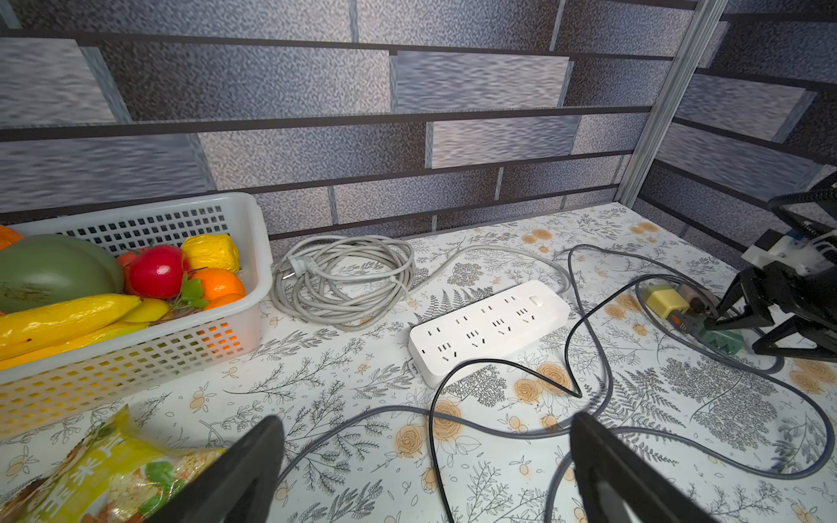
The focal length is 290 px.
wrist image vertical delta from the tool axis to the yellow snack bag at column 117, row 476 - 154 mm down
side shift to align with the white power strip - 91 mm to the right
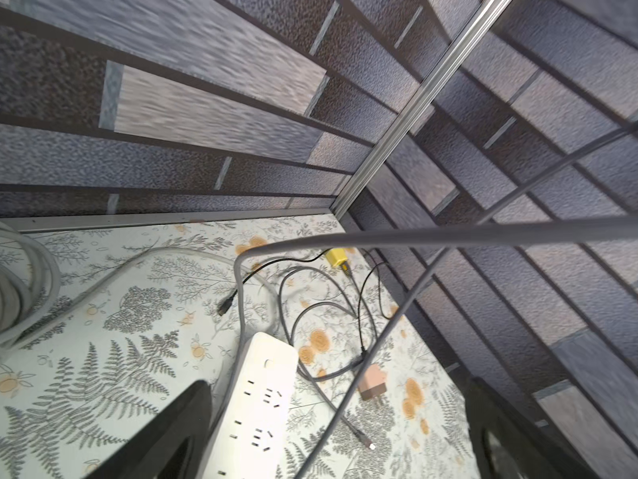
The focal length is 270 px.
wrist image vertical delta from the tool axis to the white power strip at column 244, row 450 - 223 mm down
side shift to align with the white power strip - 94 mm to the left
